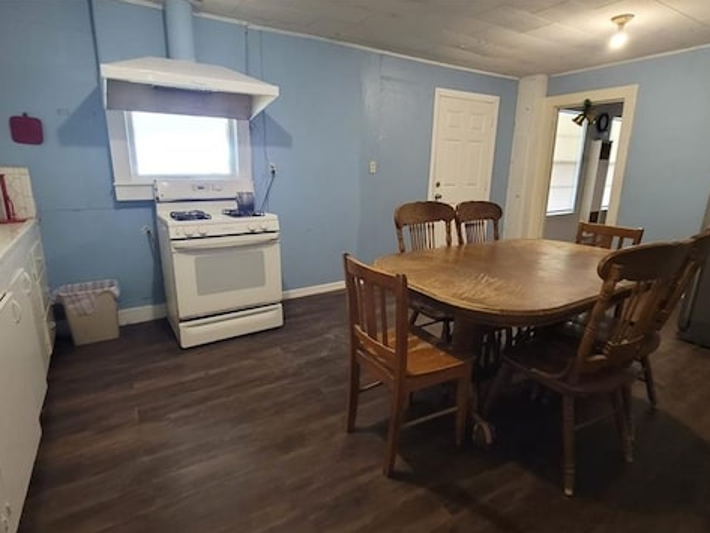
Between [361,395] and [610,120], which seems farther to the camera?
[610,120]

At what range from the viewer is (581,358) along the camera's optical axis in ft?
4.98

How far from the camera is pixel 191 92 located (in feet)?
9.76

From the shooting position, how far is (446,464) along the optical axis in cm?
174

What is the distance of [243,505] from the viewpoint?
5.06 ft

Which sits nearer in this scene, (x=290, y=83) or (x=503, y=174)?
(x=290, y=83)

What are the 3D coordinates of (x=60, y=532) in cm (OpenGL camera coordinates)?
(-103, -93, -141)

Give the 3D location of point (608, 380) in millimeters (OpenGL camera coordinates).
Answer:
(1020, -458, -1617)

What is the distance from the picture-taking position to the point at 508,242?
2601mm

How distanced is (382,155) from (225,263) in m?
2.07

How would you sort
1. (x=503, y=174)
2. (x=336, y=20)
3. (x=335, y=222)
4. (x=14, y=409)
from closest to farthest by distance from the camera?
1. (x=14, y=409)
2. (x=336, y=20)
3. (x=335, y=222)
4. (x=503, y=174)

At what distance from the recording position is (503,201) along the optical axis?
5141 millimetres

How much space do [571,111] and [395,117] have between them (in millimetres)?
2764

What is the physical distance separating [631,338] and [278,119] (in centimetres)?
295

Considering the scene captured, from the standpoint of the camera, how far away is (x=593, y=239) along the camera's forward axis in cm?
282

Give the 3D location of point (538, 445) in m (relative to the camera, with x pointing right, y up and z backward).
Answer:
(0.85, -0.83, -1.87)

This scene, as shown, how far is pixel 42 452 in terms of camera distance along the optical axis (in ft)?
5.82

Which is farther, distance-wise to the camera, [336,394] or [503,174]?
[503,174]

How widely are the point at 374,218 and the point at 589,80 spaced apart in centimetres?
275

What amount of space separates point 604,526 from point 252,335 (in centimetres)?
229

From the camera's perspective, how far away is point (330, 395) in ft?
7.37

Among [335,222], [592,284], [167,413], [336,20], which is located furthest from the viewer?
[335,222]

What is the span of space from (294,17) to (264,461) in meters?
2.97
